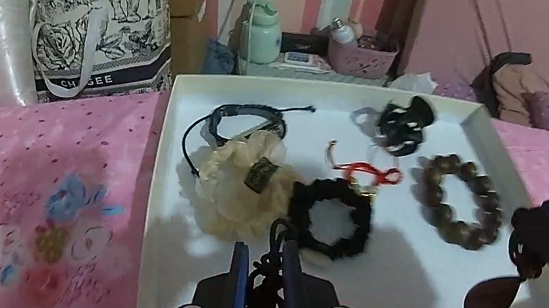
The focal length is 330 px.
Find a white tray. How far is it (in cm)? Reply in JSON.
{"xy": [410, 280], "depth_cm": 21.5}
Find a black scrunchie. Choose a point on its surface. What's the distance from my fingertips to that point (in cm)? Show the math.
Where the fingertips would meet: pixel (263, 258), depth ≈ 13.1 cm
Black scrunchie: pixel (333, 189), depth ≈ 23.4 cm
Forward = object depth - fingertip depth = 23.4 - 13.1 = 10.3 cm
Right of the fingertips ≈ 5.1 cm
Down from the fingertips ≈ -2.3 cm
Straight-line distance = sqrt(forward^2 + right^2 + down^2) = sqrt(10.3^2 + 5.1^2 + (-2.3)^2) = 11.7 cm
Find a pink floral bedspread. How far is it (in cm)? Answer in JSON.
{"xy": [8, 249], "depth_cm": 18.3}
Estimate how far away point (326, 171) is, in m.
0.267
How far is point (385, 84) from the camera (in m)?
0.875
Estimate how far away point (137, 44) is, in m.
0.468
